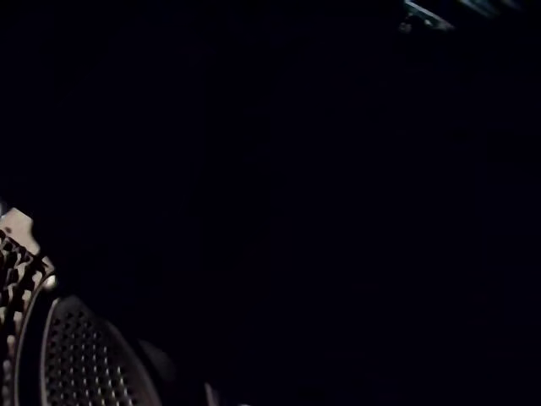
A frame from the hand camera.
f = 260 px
From where the picture was taken, the spot at (204, 384) is about 13.1 centimeters away.
